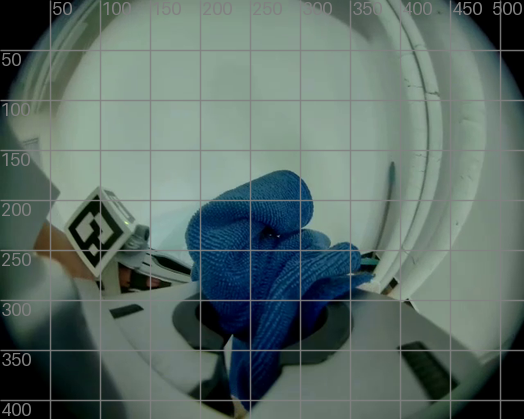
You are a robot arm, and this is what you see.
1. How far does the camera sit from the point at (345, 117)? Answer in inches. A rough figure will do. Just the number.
17
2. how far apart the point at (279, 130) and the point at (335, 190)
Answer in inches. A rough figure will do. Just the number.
17
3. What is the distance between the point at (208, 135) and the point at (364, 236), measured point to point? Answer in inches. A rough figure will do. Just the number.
45
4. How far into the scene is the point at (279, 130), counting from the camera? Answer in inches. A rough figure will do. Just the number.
19
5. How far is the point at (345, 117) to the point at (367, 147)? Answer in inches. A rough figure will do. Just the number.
8
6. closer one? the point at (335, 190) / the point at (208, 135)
point at (208, 135)
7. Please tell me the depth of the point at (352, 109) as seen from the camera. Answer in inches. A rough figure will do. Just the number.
16
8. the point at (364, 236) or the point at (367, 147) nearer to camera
point at (367, 147)
